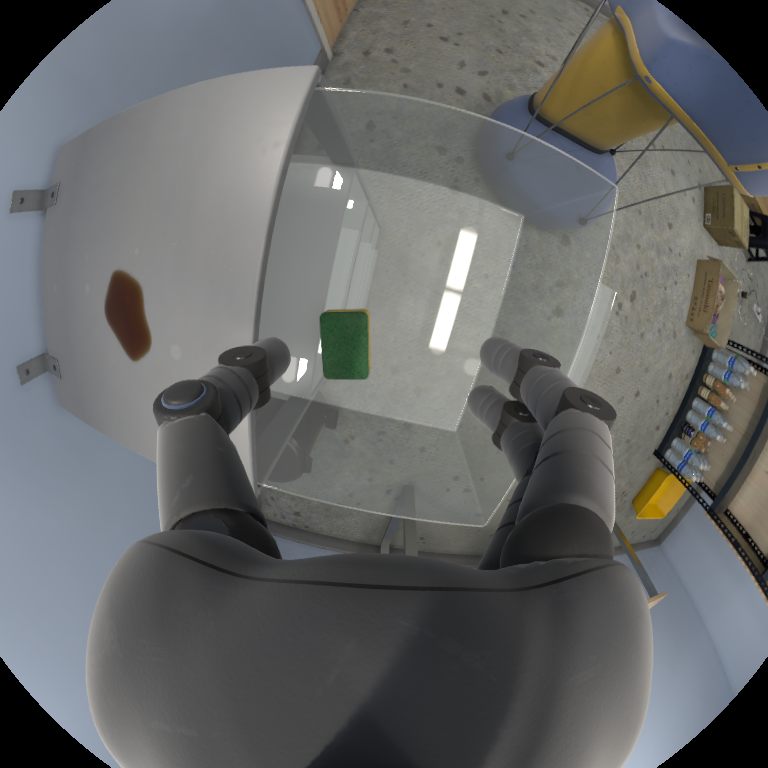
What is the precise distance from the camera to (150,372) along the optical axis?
0.201m

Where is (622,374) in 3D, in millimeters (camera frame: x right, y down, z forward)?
(1205, -48, 1079)

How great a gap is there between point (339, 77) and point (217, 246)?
1.225m

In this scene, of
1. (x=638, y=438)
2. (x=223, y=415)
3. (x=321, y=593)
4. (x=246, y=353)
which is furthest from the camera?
(x=638, y=438)

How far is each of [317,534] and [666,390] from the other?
2327 mm

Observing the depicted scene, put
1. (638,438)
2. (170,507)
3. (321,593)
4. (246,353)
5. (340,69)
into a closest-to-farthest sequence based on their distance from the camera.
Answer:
(321,593) → (170,507) → (246,353) → (340,69) → (638,438)

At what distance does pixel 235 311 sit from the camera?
0.586 feet

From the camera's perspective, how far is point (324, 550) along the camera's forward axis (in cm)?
147.4

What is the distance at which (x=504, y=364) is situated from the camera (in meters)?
0.129

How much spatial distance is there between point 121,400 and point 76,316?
0.395ft

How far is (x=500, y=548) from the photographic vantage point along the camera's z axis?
6.9 centimetres

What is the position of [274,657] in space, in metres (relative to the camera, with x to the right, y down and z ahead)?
(-0.011, 0.026, 0.017)

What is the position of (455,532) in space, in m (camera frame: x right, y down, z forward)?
(0.431, 0.895, 1.513)

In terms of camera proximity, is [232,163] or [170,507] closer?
[170,507]

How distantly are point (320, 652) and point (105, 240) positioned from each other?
0.332m

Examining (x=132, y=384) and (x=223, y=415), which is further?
(x=132, y=384)

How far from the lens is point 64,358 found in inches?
7.88

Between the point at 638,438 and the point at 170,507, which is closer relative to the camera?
the point at 170,507

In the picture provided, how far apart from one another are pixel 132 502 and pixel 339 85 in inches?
60.36

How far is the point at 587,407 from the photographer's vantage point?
79 millimetres

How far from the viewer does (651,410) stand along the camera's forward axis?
1.149 metres

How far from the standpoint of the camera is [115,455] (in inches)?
15.47
